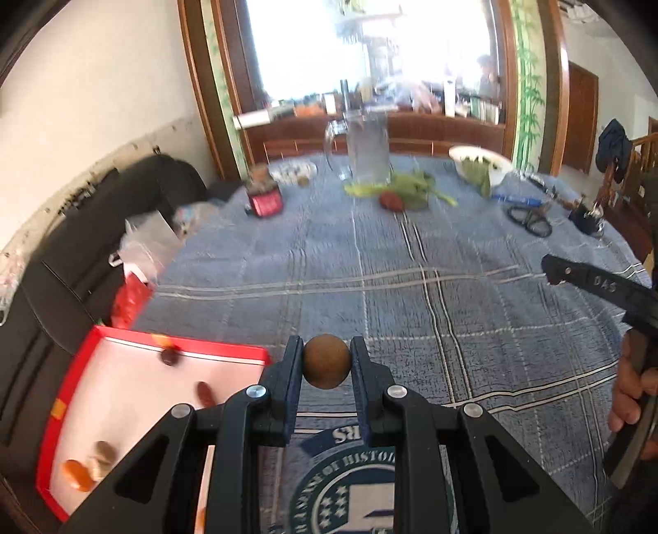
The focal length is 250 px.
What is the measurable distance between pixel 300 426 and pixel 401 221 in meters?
0.31

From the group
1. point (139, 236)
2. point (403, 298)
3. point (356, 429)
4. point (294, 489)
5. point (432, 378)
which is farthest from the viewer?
point (139, 236)

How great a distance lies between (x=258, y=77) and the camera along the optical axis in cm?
102.0

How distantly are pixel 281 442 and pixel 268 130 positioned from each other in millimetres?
1230

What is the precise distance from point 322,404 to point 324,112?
1.07m

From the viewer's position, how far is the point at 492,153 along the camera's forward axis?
18.05 inches

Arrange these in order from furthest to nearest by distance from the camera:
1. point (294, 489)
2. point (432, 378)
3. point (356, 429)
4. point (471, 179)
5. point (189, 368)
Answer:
point (471, 179), point (189, 368), point (432, 378), point (356, 429), point (294, 489)

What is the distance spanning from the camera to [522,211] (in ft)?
1.19

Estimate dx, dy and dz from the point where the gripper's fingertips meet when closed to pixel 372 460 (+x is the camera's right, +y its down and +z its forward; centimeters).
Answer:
(3.4, 10.1, 2.1)

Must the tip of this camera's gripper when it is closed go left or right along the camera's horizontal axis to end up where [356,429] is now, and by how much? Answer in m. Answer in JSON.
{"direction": "right", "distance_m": 0.024}

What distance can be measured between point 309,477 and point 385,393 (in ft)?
0.43

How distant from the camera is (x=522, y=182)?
1.448 ft

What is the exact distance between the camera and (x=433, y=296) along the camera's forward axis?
10.13 inches

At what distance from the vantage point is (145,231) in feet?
2.04

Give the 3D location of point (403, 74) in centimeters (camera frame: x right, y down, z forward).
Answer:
(32.6, -86.0, 77.7)

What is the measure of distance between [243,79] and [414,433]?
1442 mm

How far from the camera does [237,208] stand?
461 mm

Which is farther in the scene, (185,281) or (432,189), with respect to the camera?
(432,189)

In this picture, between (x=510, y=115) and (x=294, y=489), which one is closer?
(x=294, y=489)

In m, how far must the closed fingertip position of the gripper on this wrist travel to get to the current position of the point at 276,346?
0.12

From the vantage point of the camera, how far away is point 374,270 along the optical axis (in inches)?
11.66

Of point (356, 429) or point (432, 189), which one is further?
point (432, 189)

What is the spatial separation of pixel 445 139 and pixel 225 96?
115.7cm

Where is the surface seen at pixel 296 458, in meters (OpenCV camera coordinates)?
(-0.023, 0.138, 0.158)

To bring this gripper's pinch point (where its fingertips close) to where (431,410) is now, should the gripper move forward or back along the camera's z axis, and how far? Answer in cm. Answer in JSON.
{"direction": "back", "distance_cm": 6.3}

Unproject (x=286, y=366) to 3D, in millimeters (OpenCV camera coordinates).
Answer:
(-16, 35, 94)

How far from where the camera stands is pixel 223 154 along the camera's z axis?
1.29 m
